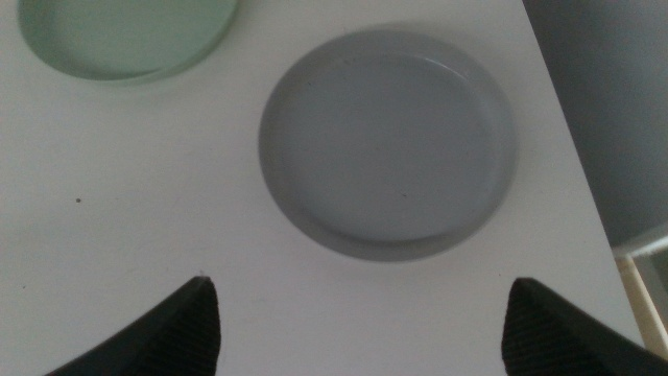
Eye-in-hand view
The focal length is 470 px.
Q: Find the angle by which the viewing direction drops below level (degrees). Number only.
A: 70
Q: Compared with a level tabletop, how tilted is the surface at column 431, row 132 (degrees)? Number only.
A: 1
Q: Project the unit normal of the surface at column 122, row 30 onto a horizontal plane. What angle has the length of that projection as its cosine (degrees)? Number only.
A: 80
